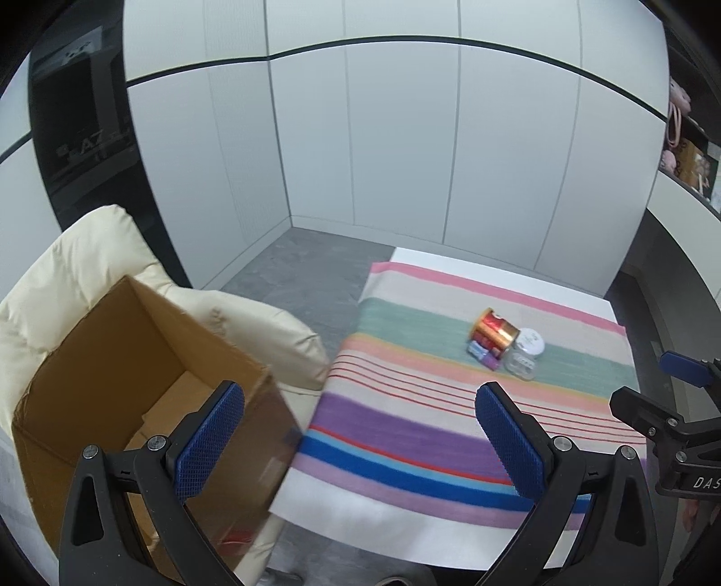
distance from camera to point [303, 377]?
39.3 cm
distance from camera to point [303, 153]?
124.0 cm
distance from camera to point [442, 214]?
116.9 cm
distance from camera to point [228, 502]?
17.4 cm
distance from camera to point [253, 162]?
115.5 cm
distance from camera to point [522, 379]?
35.2 cm
